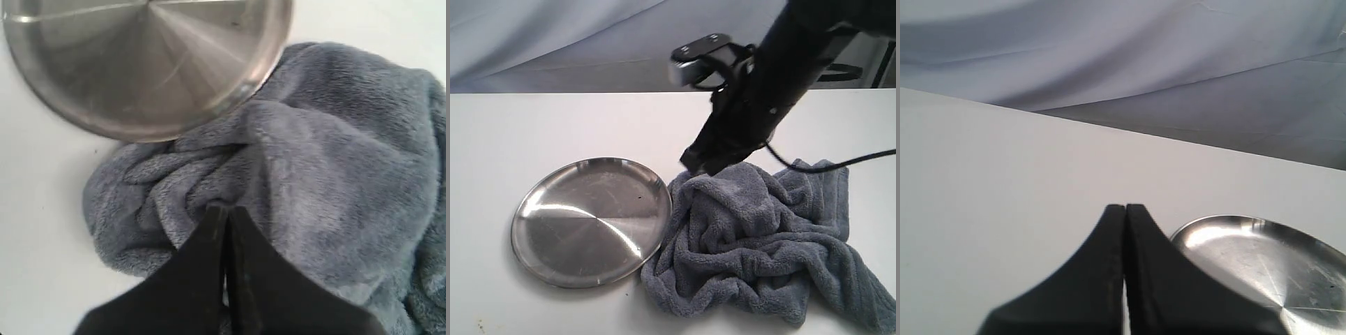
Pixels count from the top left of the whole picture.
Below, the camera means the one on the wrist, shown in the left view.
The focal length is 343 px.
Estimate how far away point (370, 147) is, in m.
0.206
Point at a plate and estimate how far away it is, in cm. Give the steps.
Pixel: (140, 63)
Endpoints: (19, 71), (270, 71)
Span in pixels = 270 − 19 = 251 px
Physical span ≈ 22.7 cm
Distance = focal length × physical span / span in pixels = 343 × 22.7 / 251 = 31.0 cm
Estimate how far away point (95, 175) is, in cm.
26.9
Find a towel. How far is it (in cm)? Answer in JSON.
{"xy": [334, 154], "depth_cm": 20.5}
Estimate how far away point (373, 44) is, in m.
0.286
